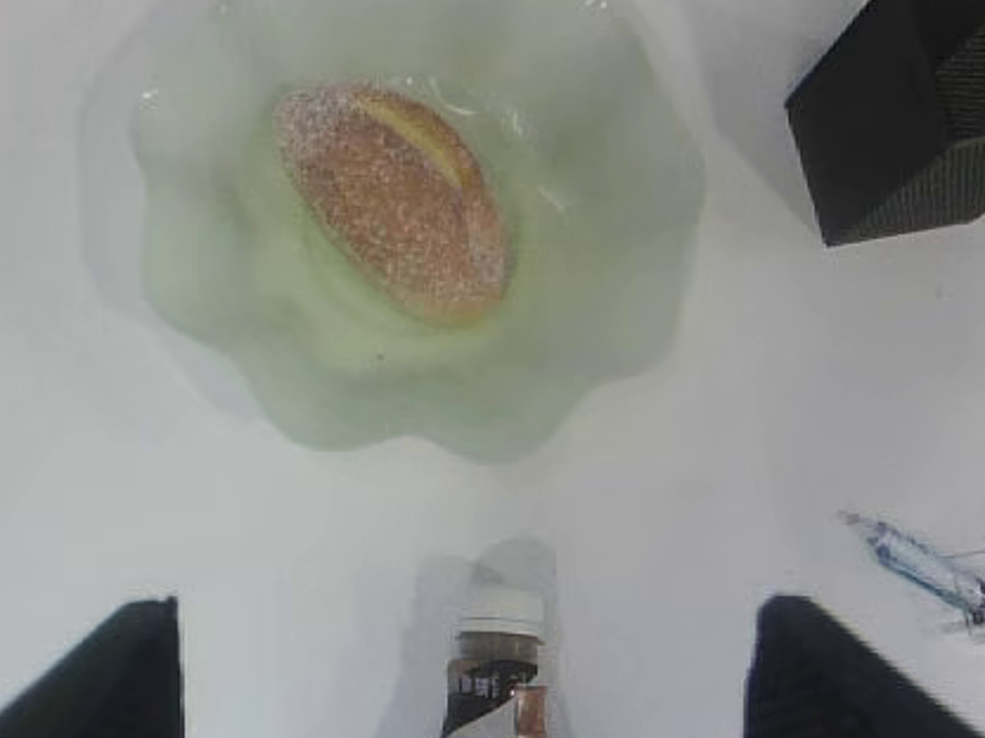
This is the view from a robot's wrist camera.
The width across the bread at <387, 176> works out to 62 millimeters.
